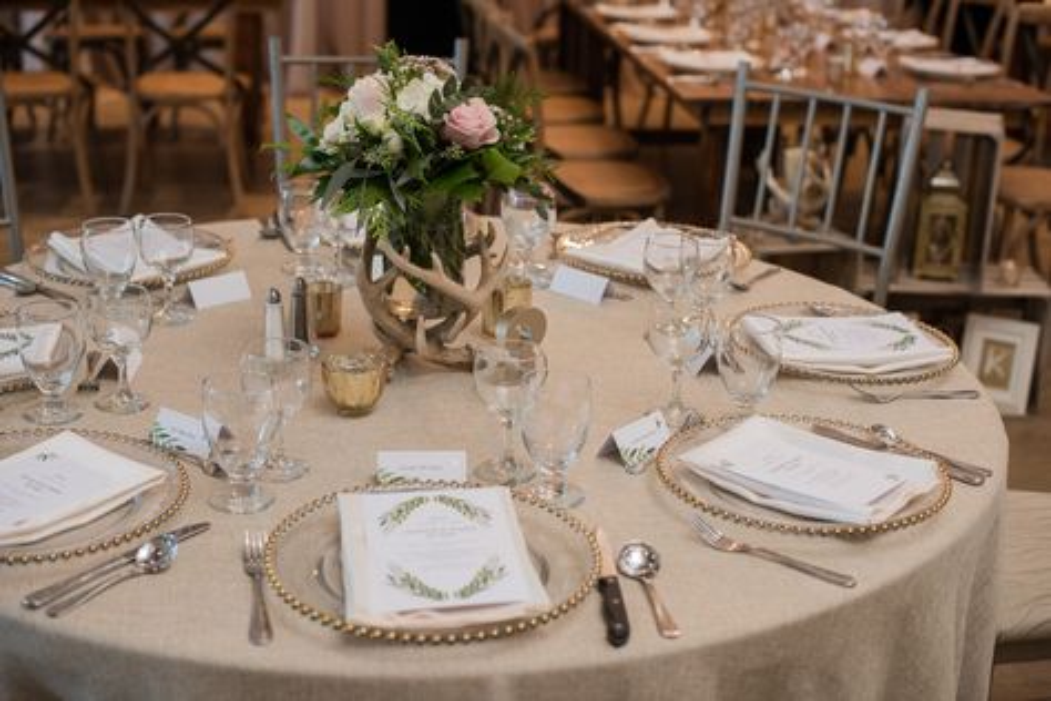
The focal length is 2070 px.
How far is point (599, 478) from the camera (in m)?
2.264
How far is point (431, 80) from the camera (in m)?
2.391
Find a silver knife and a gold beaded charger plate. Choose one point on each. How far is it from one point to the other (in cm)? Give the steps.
Silver knife: pixel (100, 569), depth ≈ 203.1 cm
Gold beaded charger plate: pixel (320, 569), depth ≈ 204.5 cm
Gap in the image plane ≈ 21.4 cm
Depth gap = 204.5 - 203.1 = 1.4 cm
Straight-line distance = √(gap in the image plane² + depth gap²) = √(21.4² + 1.4²) = 21.4 cm
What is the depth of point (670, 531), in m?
2.149
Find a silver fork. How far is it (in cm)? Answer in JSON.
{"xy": [766, 553], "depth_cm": 210.2}
